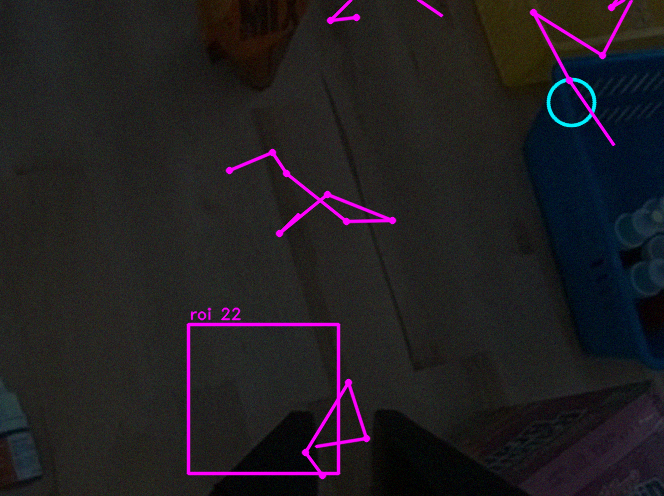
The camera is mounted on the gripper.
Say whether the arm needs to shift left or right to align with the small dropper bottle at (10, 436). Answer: Left.
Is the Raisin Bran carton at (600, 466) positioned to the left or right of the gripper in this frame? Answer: Right.
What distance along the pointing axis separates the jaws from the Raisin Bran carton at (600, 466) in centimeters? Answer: Around 6.3 cm.
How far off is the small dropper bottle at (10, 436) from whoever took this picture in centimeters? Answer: Around 25.9 cm.
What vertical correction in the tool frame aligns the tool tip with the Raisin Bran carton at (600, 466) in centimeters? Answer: Down 4.4 cm.
